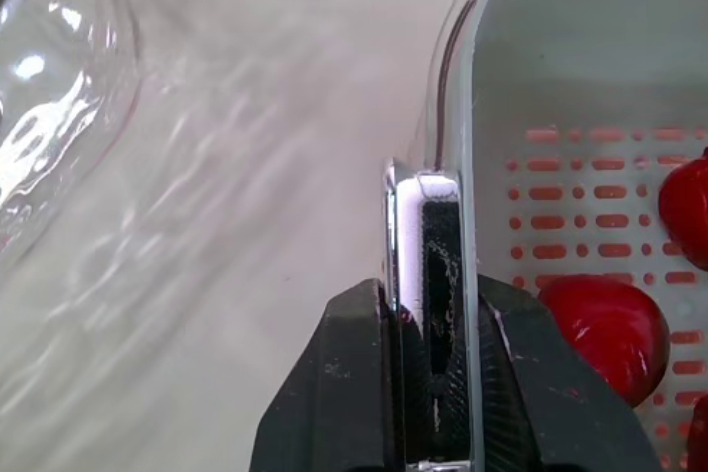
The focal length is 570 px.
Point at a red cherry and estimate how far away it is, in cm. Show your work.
Location: (609, 320)
Edges: (566, 277), (663, 374)
Span in pixels = sqrt((663 - 566)**2 + (374 - 277)**2) = 137 px
Physical span ~ 3.2 cm
Distance from the camera = focal length * physical span / span in pixels = 570 * 3.2 / 137 = 13.3 cm
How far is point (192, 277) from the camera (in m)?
0.16
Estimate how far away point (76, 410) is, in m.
0.16
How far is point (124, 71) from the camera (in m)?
0.17
